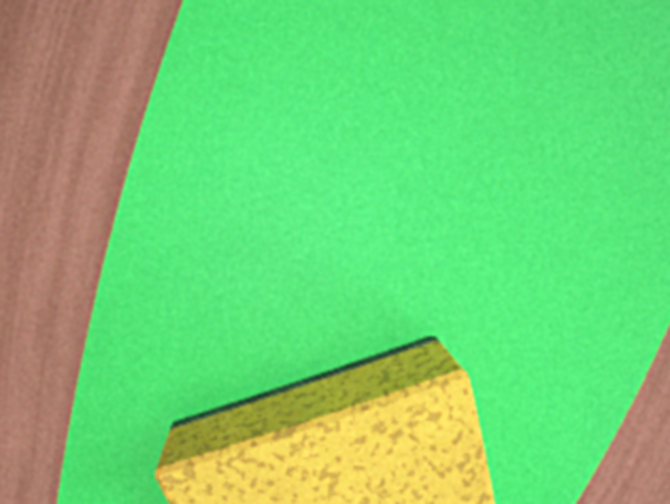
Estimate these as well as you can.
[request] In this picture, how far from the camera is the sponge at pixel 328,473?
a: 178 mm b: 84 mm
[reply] a
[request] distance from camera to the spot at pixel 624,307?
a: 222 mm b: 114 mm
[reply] a
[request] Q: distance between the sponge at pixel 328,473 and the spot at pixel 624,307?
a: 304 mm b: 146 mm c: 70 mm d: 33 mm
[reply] b
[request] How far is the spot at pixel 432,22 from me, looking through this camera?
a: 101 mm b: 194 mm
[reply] b
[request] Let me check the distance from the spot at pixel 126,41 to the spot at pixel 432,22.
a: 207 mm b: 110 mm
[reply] b
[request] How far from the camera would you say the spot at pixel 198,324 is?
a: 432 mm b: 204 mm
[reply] b
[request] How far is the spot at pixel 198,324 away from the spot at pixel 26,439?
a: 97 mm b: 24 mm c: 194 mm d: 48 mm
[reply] a
